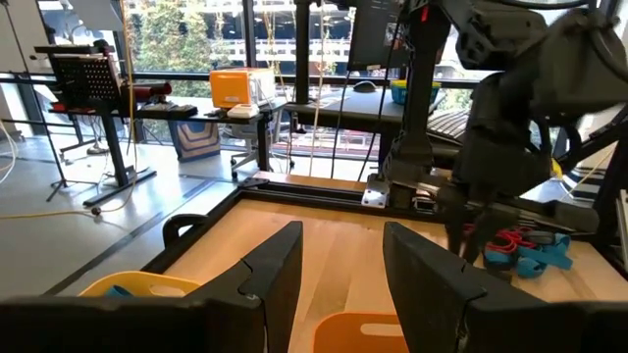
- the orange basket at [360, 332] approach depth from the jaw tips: 15.3 cm
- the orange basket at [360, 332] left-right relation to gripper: Right
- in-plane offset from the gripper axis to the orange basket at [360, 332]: 3.4 cm right / 20.1 cm down
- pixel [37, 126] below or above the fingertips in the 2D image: Above
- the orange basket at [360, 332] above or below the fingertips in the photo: Below
